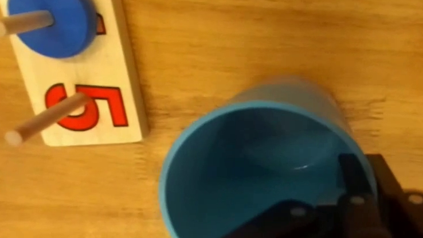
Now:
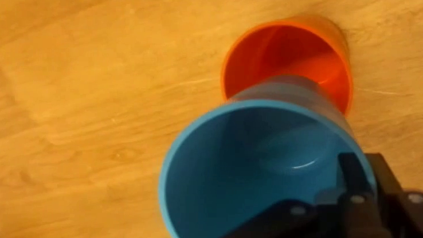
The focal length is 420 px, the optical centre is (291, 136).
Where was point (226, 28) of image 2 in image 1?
out of view
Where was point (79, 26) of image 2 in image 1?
out of view
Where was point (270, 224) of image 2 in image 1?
on the gripper
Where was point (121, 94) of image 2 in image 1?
out of view
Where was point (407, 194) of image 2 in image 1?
on the gripper
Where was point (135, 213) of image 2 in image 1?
out of view
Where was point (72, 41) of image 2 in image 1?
out of view
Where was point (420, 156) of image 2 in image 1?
out of view
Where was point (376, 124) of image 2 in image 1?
out of view
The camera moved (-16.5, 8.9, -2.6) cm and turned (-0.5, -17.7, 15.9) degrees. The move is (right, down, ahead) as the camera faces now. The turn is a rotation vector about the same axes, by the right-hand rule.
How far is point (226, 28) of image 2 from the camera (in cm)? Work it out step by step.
Same point in image 1: out of view, so can't triangulate
Depth by eye ≈ 32.2 cm
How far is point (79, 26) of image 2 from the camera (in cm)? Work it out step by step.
Same point in image 1: out of view, so can't triangulate
Depth by eye ≈ 34.9 cm
